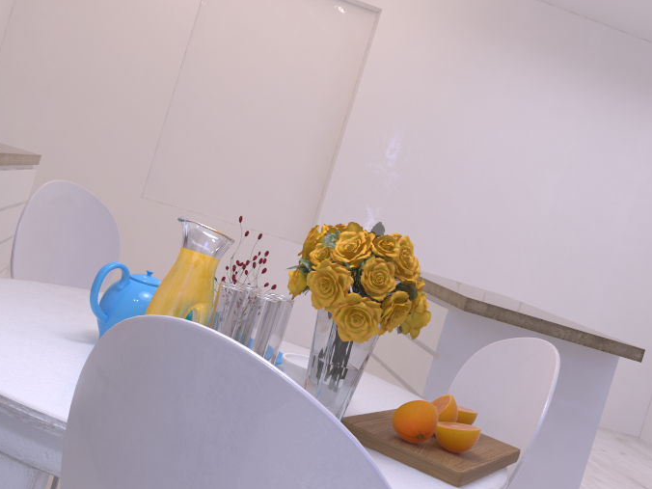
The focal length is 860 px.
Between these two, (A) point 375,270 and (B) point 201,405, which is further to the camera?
(A) point 375,270

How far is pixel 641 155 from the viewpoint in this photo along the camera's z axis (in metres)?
6.55

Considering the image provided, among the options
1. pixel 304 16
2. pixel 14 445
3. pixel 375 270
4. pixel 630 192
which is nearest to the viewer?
pixel 14 445

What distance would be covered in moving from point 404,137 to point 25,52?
8.77 feet

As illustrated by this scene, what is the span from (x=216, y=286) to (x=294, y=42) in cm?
183

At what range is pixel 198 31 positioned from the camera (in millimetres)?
5960

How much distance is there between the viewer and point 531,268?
21.2ft

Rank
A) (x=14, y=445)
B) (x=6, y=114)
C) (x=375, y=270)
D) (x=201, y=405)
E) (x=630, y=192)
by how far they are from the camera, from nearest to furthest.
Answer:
(x=201, y=405) → (x=14, y=445) → (x=375, y=270) → (x=6, y=114) → (x=630, y=192)

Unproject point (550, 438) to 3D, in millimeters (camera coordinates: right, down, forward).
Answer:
(772, 667, 2978)

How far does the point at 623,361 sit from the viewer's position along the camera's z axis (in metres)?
6.68

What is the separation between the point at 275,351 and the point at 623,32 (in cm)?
582

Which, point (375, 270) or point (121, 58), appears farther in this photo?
point (121, 58)

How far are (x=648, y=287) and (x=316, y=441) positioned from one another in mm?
6475

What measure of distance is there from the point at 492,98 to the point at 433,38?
627mm

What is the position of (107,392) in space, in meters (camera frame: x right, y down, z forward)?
(-0.21, 0.14, 0.83)

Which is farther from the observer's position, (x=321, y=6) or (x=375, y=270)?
(x=321, y=6)

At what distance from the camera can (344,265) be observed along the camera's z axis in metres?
1.33

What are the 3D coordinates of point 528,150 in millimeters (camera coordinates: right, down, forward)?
(1505, -698, 6365)

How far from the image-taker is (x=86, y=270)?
2468 mm

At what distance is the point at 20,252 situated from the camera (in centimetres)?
219

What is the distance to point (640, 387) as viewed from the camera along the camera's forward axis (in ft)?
22.1

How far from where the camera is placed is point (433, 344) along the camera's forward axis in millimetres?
2901

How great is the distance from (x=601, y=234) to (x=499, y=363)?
4.91 metres
